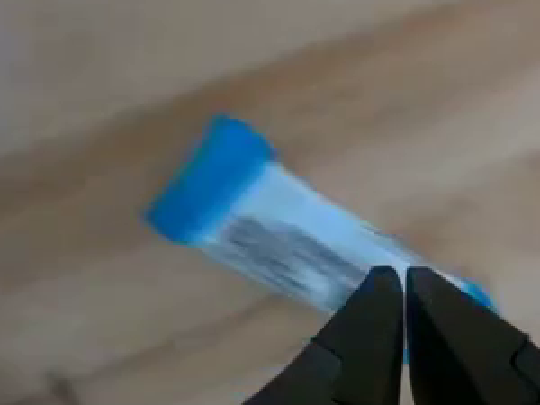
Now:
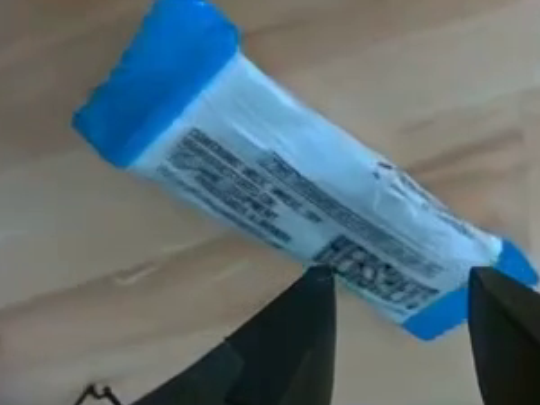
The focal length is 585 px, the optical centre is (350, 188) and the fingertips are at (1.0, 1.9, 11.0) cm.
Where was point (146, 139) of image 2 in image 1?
[204, 223]
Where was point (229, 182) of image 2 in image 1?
[265, 252]
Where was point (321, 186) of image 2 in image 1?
[329, 246]
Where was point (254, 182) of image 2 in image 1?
[283, 250]
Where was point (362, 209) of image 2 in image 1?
[357, 261]
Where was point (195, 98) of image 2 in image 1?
[241, 193]
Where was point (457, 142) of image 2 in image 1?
[430, 210]
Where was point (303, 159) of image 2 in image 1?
[316, 229]
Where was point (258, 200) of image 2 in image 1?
[286, 263]
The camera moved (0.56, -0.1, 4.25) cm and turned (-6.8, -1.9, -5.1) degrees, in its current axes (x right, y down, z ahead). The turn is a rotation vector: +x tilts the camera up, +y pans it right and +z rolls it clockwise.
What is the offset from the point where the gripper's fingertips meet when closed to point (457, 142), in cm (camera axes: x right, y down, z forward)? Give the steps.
Match in image 1: (430, 210)
Lens distortion: small
Corrected for the turn = (430, 210) rotated by (6.8, 1.9, 5.1) degrees = (451, 148)
Shift in x = 451 − 457 = -6 px, too small to triangulate
Estimated depth ≈ 11.9 cm
Right of the camera = (x − centre x) × depth / focal length = (457 − 350) × 11.9 / 585 = 2.2 cm
Down from the camera = (y − centre y) × depth / focal length = (142 − 188) × 11.9 / 585 = -0.9 cm
From the fingertips = (right, down, depth) − fingertips = (2.2, -0.9, 11.9) − (1.0, 1.9, 11.0) = (1.2, -2.8, 0.9) cm
Would closing now pinch that exact spot? no
